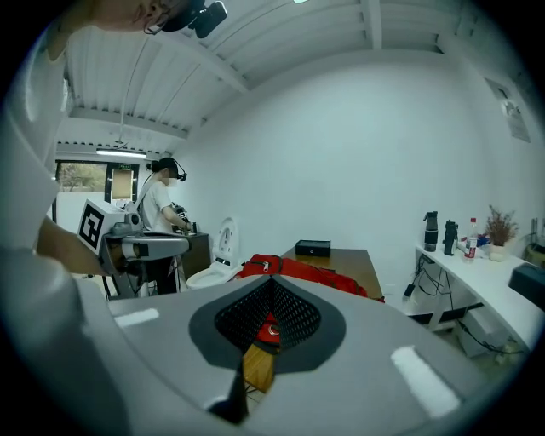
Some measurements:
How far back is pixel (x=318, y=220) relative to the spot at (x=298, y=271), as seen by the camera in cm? Roughly 58.4 cm.
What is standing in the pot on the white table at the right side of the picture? A dried-looking plant
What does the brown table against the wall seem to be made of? Wood
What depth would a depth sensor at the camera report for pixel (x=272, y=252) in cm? Roughly 122.7 cm.
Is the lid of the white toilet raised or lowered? Raised
